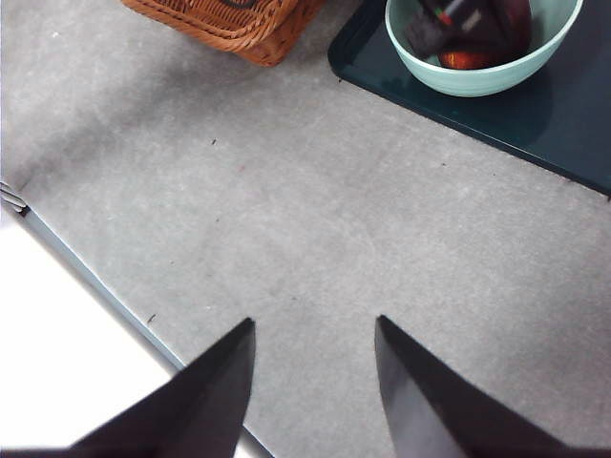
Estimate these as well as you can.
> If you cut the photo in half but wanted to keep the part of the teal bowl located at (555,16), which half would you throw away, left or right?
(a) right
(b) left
b
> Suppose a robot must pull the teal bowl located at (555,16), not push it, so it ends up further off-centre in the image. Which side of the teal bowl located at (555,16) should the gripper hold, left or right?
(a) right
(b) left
a
